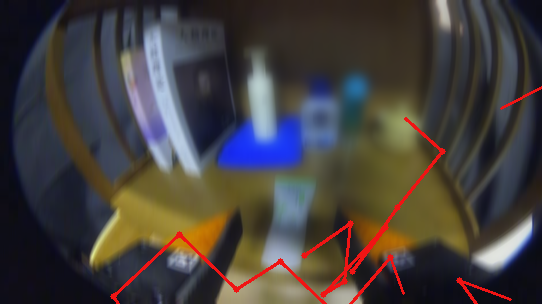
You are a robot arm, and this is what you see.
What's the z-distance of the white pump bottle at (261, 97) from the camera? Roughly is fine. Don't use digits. twenty-eight centimetres
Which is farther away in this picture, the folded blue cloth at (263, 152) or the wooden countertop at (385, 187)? the folded blue cloth
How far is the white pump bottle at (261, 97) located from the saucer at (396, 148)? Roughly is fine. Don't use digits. twenty-four centimetres
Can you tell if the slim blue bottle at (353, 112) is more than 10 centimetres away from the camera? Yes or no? yes
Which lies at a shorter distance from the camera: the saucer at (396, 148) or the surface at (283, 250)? the surface at (283, 250)
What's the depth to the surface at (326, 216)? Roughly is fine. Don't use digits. twenty centimetres
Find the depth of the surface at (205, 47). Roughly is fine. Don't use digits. twenty-four centimetres
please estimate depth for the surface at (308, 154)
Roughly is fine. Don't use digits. thirty-one centimetres
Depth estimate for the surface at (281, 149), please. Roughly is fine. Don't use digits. twenty-nine centimetres
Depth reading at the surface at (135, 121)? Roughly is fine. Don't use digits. twenty-seven centimetres
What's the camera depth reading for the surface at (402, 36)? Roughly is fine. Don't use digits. twenty-two centimetres
